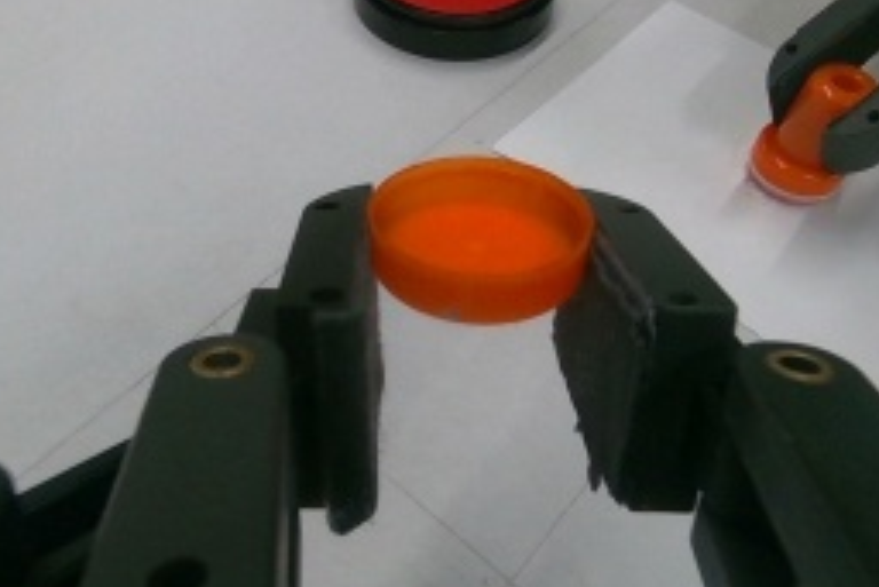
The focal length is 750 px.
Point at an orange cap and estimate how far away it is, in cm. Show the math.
Location: (482, 224)
Endpoints: (372, 240), (588, 240)
Size in pixels = 588 - 372 = 216 px
Real size ≈ 3.0 cm
Distance = focal length × real size / size in pixels = 750 × 3.0 / 216 = 10.4 cm
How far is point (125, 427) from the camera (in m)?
0.16
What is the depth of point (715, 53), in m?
0.24
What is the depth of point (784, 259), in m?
0.20
